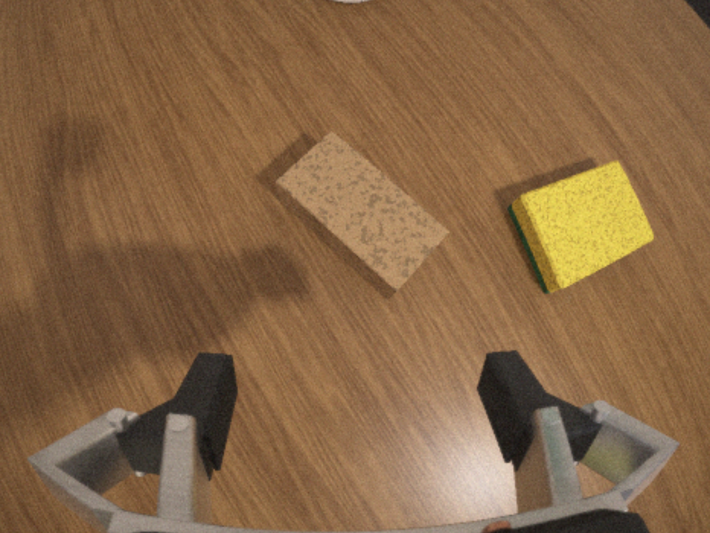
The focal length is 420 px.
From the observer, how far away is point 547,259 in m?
0.255

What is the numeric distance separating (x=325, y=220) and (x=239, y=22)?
207mm

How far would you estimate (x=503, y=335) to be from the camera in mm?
265

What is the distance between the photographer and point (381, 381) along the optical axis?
9.95 inches

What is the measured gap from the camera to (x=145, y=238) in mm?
259

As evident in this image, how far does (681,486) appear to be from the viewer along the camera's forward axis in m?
0.249

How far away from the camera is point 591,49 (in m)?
0.334

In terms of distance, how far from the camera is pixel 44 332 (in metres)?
0.237

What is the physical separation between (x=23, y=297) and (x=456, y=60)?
384 mm

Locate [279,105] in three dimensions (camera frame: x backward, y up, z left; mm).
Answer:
(-288, 116, 54)

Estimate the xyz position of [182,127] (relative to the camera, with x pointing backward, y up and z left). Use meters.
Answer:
(-0.279, 0.101, 0.126)

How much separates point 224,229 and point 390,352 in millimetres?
132

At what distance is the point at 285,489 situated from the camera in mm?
233

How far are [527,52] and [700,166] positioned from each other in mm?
213
